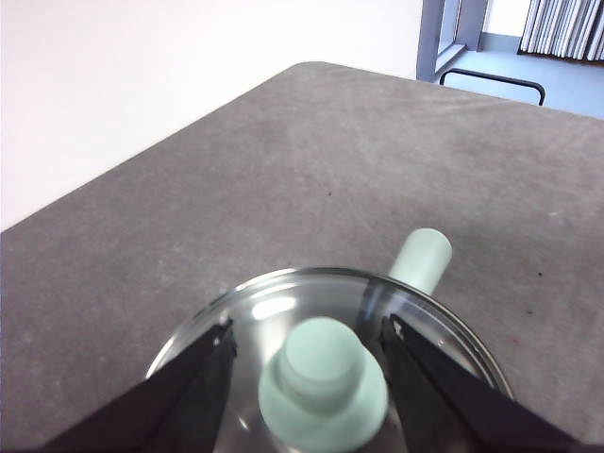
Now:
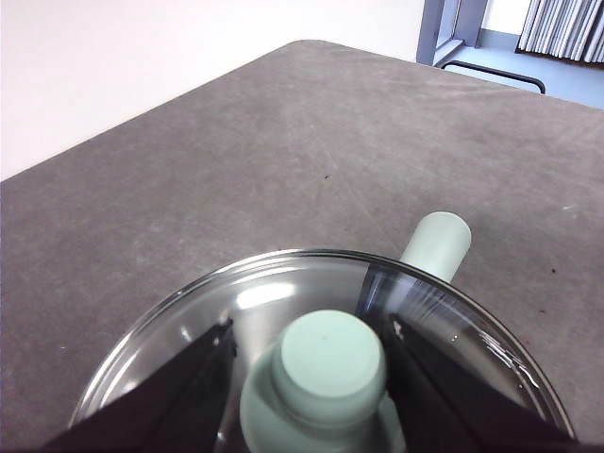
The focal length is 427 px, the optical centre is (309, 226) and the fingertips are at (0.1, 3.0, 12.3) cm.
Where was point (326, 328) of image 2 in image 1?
[319, 331]
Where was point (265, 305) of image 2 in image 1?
[276, 315]
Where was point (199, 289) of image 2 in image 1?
[221, 305]
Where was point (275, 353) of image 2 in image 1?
[281, 352]
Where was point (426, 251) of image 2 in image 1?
[411, 265]
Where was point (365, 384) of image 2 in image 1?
[349, 370]
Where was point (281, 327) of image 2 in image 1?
[287, 332]
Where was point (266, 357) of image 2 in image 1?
[276, 355]
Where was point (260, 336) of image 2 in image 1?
[274, 340]
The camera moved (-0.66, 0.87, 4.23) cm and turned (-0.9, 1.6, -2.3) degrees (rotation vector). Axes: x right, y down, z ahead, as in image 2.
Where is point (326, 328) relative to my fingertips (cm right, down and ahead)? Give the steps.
Match in image 1: (319, 331)
Lens distortion: small
With the camera's turn undone = (319, 331) rotated by (0.9, -1.6, 2.3) degrees = (303, 324)
Shift in x = 303 - 326 = -23 px
Pixels from centre = 303 - 309 = -6 px
Depth = (focal length × move right - pixels from centre × move ahead) / shift = (427 × (-0.66) - (-6) × 4.23) / (-23) = (-281.82 - (-25.38)) / (-23) = -256.44 / (-23) = 11.1 cm
Right of the camera = (x - centre x) × depth / focal length = (326 - 309) × 11.1 / 427 = 0.4 cm
Down from the camera = (y - centre y) × depth / focal length = (328 - 226) × 11.1 / 427 = 2.7 cm
From the fingertips = (right, down, depth) - fingertips = (0.4, 2.7, 11.1) - (0.1, 3.0, 12.3) = (0.3, -0.3, -1.2) cm
Is that point where the fingertips would close? yes
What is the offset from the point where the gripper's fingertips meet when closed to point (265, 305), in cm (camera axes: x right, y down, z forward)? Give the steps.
Match in image 1: (276, 315)
Lens distortion: small
With the camera's turn undone = (276, 315) rotated by (0.9, -1.6, 2.3) degrees = (261, 307)
Shift in x = 261 - 265 = -4 px, too small to triangulate
Estimated depth ≈ 18.5 cm
Right of the camera = (x - centre x) × depth / focal length = (265 - 309) × 18.5 / 427 = -1.9 cm
Down from the camera = (y - centre y) × depth / focal length = (305 - 226) × 18.5 / 427 = 3.4 cm
From the fingertips = (right, down, depth) - fingertips = (-1.9, 3.4, 18.5) - (0.1, 3.0, 12.3) = (-2.0, 0.4, 6.2) cm
Is that point where the fingertips would close? no
